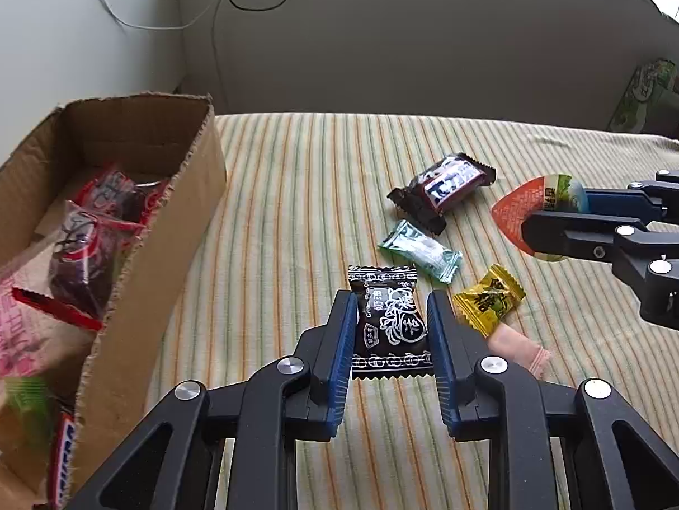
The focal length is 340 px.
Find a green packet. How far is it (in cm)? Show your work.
Location: (409, 242)
Edge pixels: (391, 233), (457, 270)
Span in pixels = √((457 − 391)² + (270 − 233)²) = 76 px
Physical span ≈ 4.4 cm
Depth = focal length × physical span / span in pixels = 340 × 4.4 / 76 = 19.7 cm
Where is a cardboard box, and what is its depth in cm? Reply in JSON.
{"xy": [163, 136], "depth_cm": 19.3}
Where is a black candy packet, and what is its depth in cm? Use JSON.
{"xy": [390, 335], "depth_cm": 11.1}
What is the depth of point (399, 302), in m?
0.120
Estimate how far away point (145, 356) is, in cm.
11.7
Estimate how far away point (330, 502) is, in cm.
10.3
